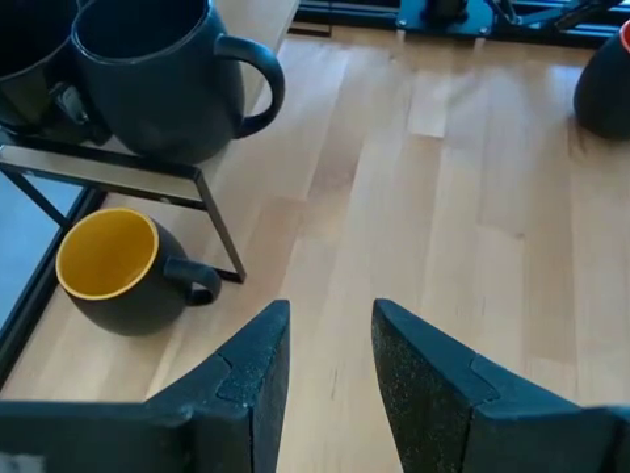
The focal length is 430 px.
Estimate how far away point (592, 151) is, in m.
0.487
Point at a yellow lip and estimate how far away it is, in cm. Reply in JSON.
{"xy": [106, 255], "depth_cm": 39.1}
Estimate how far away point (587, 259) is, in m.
0.425
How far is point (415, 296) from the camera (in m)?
0.421
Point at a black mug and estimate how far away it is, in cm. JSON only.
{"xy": [145, 91], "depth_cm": 25.0}
